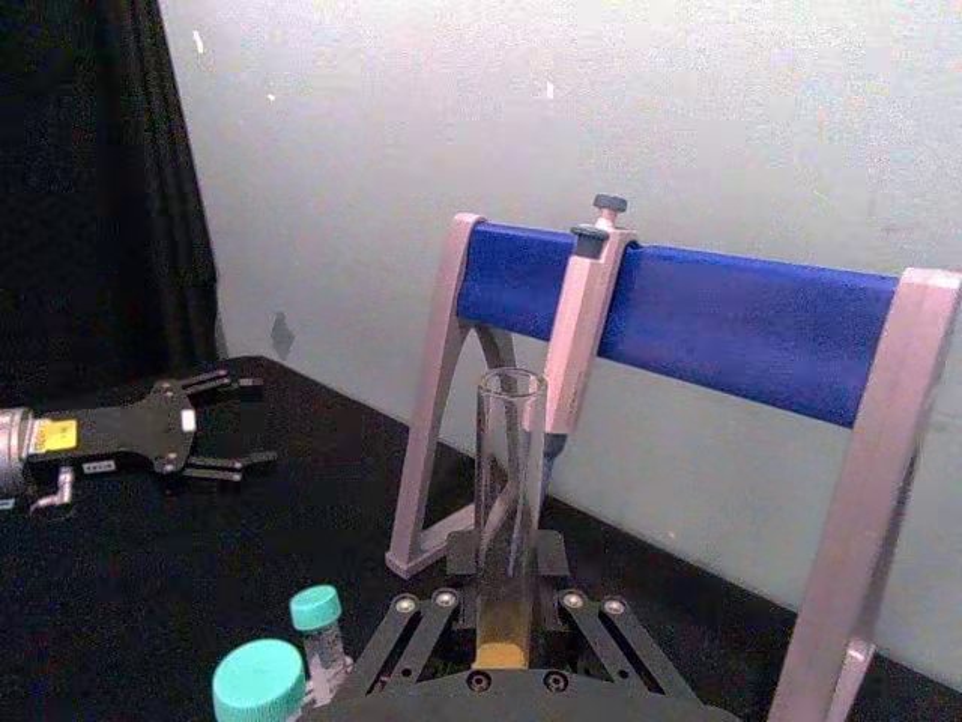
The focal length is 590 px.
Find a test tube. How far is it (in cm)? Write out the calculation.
Location: (522, 435)
Edge pixels: (474, 517), (538, 519)
Span in the image = sqrt((538 - 474)^2 + (519 - 517)^2) = 64 px
Physical span: about 1.4 cm
Depth = focal length * physical span / span in the image = 590 * 1.4 / 64 = 12.9 cm
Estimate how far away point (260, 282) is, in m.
0.894
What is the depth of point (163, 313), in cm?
96.8
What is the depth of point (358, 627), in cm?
41.4
